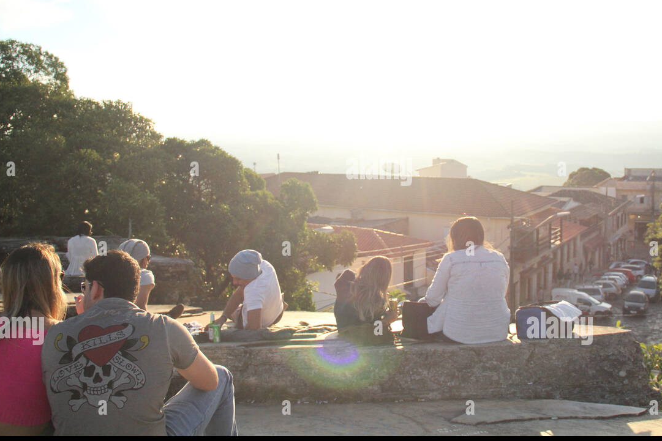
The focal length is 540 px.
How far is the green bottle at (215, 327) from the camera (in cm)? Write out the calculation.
Edges: (213, 313), (212, 342)
Actual size ≈ 25.4 cm
Size in pixels = √((213 - 212)² + (342 - 313)²) = 29 px
Depth = focal length · actual size / size in pixels = 540 · 25.4 / 29 = 473.0 cm
